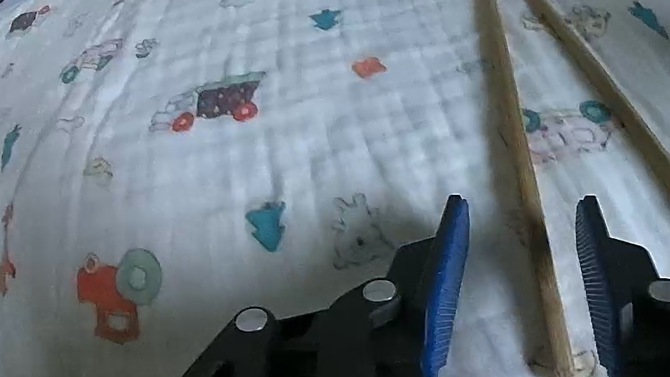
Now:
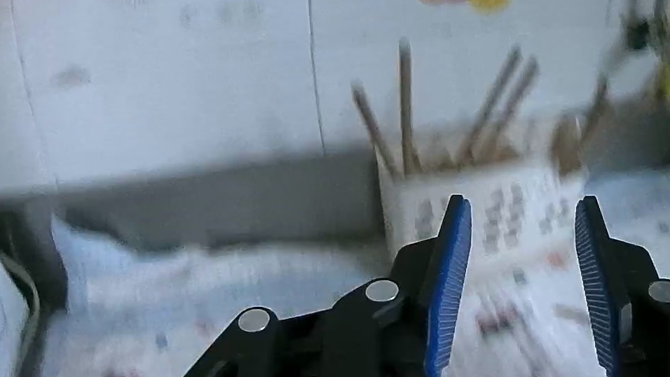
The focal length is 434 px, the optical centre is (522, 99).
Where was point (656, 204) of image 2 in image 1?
out of view
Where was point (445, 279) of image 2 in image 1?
on the gripper
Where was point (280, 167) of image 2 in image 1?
out of view
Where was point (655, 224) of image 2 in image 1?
out of view
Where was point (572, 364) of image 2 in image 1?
out of view
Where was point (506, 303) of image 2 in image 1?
out of view
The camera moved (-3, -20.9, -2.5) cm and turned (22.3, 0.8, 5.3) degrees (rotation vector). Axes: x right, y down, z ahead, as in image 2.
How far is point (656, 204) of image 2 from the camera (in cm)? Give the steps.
Same point in image 1: out of view, so can't triangulate
Depth by eye ≈ 53.9 cm
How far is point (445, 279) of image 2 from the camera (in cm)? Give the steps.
Same point in image 1: it moves with the camera, so can't triangulate
Depth by eye ≈ 8.3 cm
